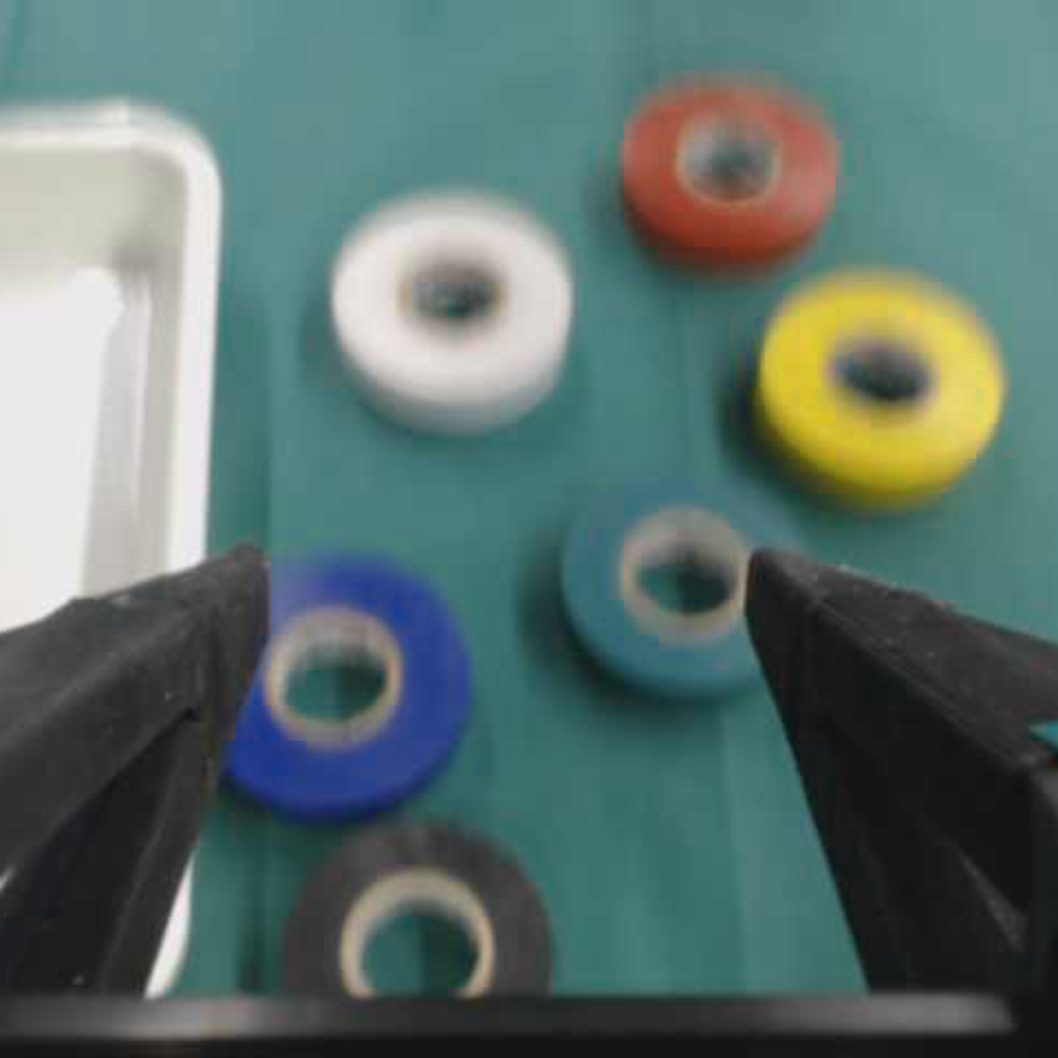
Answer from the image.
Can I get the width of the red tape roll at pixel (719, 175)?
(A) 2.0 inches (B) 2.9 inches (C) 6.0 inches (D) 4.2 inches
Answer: B
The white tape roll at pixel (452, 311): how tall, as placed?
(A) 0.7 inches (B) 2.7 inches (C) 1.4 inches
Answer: A
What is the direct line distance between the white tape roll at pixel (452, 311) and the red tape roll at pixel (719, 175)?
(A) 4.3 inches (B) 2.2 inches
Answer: A
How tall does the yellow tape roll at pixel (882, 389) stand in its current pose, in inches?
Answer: 0.8 inches
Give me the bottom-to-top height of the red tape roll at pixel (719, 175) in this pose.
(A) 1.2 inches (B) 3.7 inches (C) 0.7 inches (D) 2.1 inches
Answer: C
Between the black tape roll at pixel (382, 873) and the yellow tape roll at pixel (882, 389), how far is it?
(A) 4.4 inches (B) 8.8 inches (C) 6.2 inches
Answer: B
